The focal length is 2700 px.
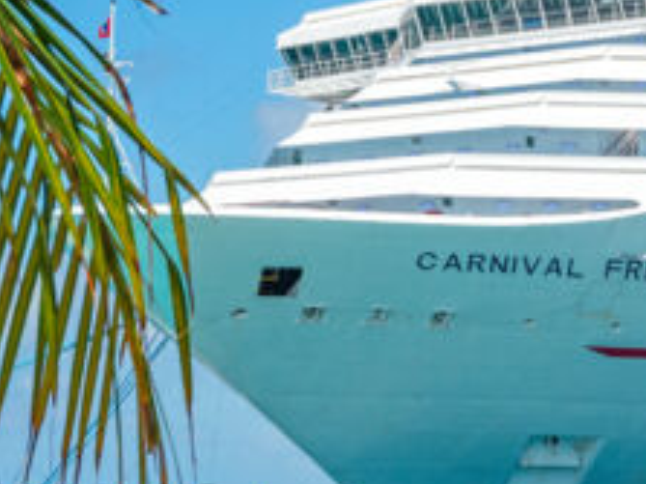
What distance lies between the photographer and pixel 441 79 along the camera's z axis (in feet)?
134

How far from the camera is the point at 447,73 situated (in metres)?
40.8

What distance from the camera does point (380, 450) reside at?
3720 centimetres

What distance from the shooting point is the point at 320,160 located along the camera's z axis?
40606mm

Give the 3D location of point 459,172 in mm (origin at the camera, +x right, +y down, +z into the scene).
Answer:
(1859, -948, 36856)

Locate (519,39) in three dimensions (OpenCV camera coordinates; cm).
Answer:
(312, -321, 4282)

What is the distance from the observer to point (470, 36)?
43.9 metres

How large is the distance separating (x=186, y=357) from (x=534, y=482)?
3594cm

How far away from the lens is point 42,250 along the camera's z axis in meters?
2.27

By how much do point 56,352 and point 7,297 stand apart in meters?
0.06

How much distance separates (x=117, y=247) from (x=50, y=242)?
56mm

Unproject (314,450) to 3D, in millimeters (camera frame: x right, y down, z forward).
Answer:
(-118, 2880, 37304)

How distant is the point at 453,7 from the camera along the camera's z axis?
44.0 m

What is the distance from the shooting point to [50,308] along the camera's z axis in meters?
2.27

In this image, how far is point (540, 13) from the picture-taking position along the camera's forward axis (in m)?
43.0

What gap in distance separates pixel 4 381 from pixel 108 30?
30113 millimetres
